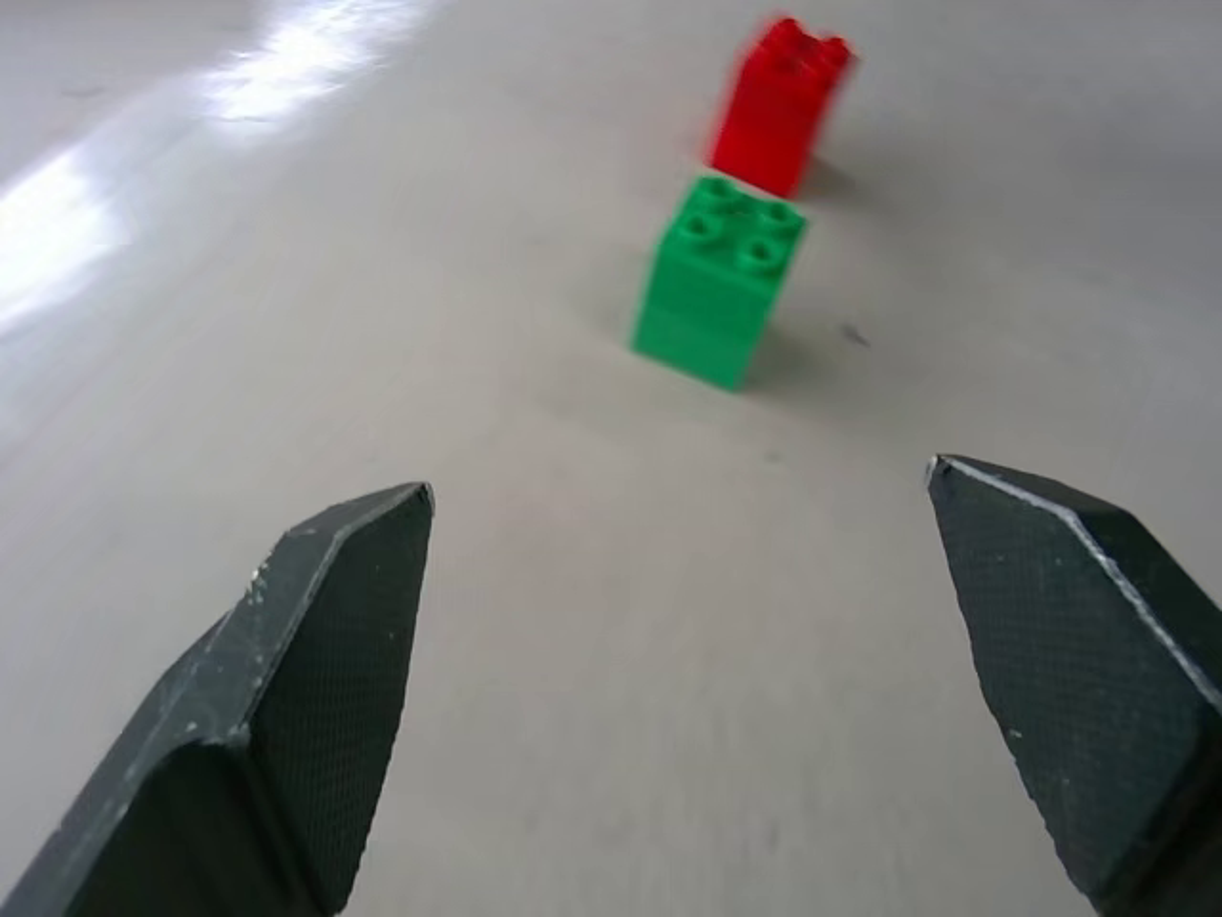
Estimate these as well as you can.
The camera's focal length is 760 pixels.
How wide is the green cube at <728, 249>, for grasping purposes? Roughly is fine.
Around 3 cm, I'd say.
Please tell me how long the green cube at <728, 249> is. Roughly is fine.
My estimate is 5 cm.
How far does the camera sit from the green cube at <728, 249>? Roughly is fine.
The green cube at <728, 249> sits about 18 cm away.
